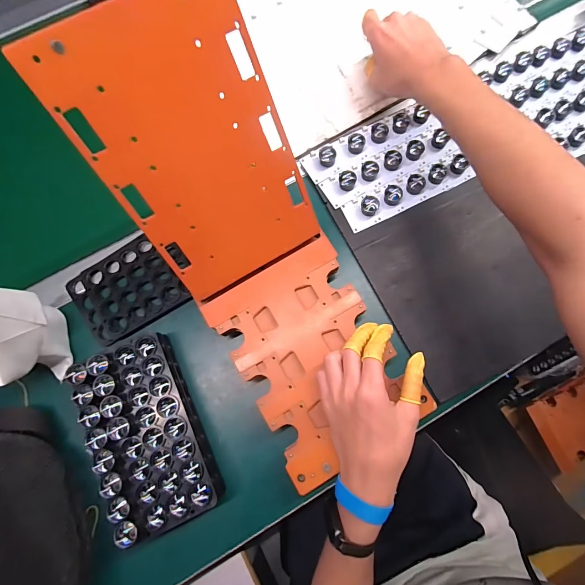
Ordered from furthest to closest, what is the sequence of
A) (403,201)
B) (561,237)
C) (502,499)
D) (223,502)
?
(502,499)
(403,201)
(223,502)
(561,237)

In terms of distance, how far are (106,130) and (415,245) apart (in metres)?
0.344

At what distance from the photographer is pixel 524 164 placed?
0.905 ft

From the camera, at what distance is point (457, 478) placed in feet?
1.561

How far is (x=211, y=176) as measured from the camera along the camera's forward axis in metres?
0.315

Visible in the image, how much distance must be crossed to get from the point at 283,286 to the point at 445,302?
0.207m

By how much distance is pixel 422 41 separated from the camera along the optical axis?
0.380 metres

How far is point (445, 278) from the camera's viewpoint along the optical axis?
41.1 centimetres

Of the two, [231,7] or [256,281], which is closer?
[231,7]

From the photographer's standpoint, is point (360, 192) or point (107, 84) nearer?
point (107, 84)

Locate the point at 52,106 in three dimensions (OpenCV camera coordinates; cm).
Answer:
(-17.1, -13.2, 25.3)

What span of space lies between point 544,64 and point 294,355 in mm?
544

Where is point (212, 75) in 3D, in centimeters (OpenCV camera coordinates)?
(-6.4, -17.4, 27.9)

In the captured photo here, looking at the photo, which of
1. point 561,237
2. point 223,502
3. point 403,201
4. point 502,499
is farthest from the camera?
point 502,499

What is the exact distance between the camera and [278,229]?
1.182 ft

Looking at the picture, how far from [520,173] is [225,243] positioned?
278mm

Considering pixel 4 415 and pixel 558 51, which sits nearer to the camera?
pixel 4 415

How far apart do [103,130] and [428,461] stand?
551mm

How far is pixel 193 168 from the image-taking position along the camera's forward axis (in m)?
0.307

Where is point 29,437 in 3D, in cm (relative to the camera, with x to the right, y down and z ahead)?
(-28.7, 16.0, 36.8)

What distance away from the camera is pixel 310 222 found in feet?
1.208

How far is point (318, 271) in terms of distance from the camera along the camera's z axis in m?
0.383

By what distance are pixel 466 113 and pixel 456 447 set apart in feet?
2.598
